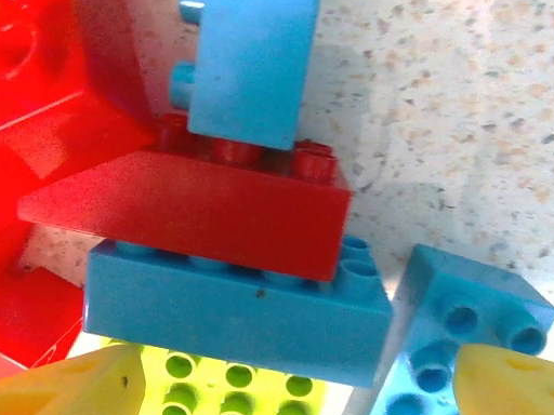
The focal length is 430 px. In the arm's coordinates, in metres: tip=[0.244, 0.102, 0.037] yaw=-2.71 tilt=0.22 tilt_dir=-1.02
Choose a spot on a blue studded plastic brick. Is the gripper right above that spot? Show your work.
Blue studded plastic brick: pixel (149, 296)
Going straight down, the gripper lands at: (297, 365)
Offset right in the image ≈ -0.029 m
Offset up in the image ≈ 0.019 m
Image right, in the arm's axes = (cos(yaw), sin(yaw)) = (cos(-2.71), sin(-2.71)) = (-0.908, -0.418)
Image up, in the arm's axes = (-sin(yaw), cos(yaw)) = (0.418, -0.908)
Move = offset right × image right + offset up × image up = -0.029 × (-0.908, -0.418) + 0.019 × (0.418, -0.908) = (0.034, -0.005) m
New position = tip + move = (0.244, 0.102) + (0.034, -0.005) = (0.278, 0.097) m
Length of the move = √(0.034² + (-0.005)²) = 0.034 m
Lined up (within 0.02 m)? 0.034 ≥ 0.02, so no
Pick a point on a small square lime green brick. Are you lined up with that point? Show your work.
Small square lime green brick: pixel (193, 390)
Going straight down, the gripper lands at: (297, 365)
Offset right in the image ≈ -0.029 m
Offset up in the image ≈ -0.021 m
Image right, in the arm's axes = (cos(yaw), sin(yaw)) = (cos(-2.71), sin(-2.71)) = (-0.908, -0.418)
Image up, in the arm's axes = (-sin(yaw), cos(yaw)) = (0.418, -0.908)
Move = offset right × image right + offset up × image up = -0.029 × (-0.908, -0.418) + (-0.021) × (0.418, -0.908) = (0.018, 0.031) m
New position = tip + move = (0.244, 0.102) + (0.018, 0.031) = (0.262, 0.133) m
Length of the move = √(0.018² + 0.031²) = 0.036 m
Lined up (within 0.02 m)? 0.036 ≥ 0.02, so no
